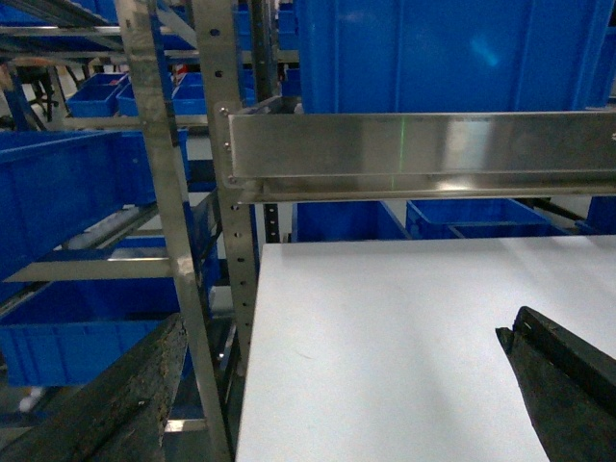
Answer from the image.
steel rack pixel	(179, 241)
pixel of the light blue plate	Not in this picture.
